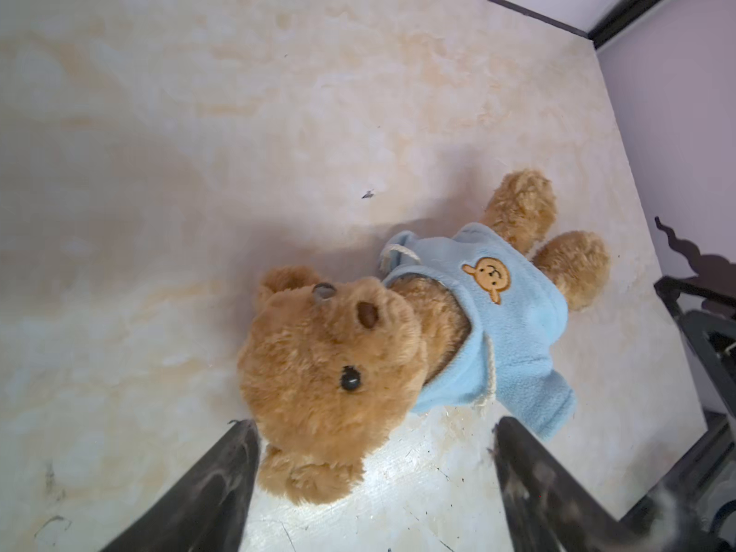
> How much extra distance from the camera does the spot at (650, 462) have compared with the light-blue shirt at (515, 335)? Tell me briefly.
Close to 210 mm.
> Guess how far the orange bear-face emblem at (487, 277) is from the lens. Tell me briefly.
Depth: 250 mm.
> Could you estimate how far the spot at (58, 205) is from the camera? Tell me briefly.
Close to 206 mm.
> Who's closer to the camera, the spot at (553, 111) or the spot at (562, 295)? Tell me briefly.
Should be the spot at (562, 295).
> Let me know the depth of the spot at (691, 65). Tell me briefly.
About 522 mm.
